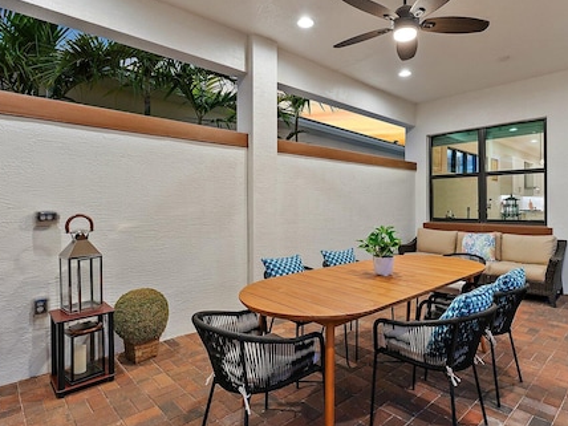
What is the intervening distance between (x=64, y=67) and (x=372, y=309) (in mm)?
3405

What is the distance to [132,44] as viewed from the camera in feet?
10.8

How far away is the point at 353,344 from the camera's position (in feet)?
10.5

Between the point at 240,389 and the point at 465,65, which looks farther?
the point at 465,65

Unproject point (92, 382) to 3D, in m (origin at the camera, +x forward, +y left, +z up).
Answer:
(2.71, 1.34, -1.20)

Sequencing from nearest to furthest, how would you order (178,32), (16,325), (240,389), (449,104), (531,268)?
(240,389) → (16,325) → (178,32) → (531,268) → (449,104)

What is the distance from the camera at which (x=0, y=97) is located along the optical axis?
107 inches

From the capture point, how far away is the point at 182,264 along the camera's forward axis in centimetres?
357

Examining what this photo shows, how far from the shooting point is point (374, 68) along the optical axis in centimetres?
458

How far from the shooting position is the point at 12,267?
109 inches

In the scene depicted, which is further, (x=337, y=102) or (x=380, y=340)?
(x=337, y=102)

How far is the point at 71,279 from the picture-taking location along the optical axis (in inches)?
111

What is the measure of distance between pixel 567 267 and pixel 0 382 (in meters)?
6.13

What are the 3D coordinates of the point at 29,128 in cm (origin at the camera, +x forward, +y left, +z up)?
(282, 186, 64)

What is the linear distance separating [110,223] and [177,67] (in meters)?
2.01

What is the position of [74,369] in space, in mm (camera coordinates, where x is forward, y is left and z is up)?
(2713, 1459, -1106)

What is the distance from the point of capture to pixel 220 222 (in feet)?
12.5

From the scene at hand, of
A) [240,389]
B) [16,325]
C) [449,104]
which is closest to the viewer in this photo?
[240,389]

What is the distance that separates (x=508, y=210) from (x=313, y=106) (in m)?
3.70

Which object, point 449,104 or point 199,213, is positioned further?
point 449,104

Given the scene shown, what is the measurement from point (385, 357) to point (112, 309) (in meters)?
2.17

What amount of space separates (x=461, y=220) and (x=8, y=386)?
5872 millimetres

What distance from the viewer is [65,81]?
12.4 ft
